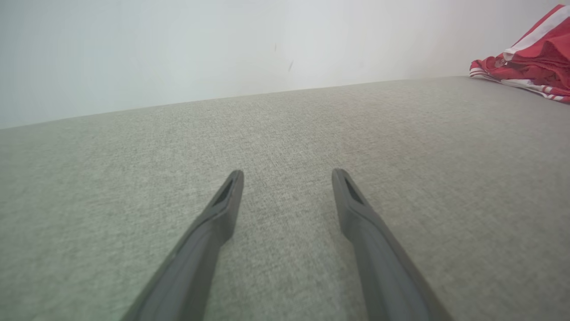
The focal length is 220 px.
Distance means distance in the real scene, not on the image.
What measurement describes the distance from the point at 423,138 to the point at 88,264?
265 mm

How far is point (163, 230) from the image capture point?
0.12 metres

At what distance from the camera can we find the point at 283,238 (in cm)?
12.0

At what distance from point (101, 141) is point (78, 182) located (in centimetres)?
6.4

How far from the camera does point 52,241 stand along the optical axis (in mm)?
102

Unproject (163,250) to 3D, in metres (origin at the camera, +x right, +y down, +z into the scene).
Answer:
(-0.063, 0.042, 0.112)

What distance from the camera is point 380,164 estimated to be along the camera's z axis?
0.576 ft

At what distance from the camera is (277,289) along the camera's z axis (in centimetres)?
9.8

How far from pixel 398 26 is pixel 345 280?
62.7cm

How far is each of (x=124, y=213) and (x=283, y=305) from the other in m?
0.11

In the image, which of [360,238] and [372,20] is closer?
[360,238]

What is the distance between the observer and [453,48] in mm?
616

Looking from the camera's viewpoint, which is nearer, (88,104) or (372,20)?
(88,104)

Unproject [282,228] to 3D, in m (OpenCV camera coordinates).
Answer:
(-0.002, 0.034, 0.125)

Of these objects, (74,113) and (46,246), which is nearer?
(46,246)

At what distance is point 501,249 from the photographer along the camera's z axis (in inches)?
3.60

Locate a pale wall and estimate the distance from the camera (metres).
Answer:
(222, 54), 0.401 metres

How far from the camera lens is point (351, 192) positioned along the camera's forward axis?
0.12 m
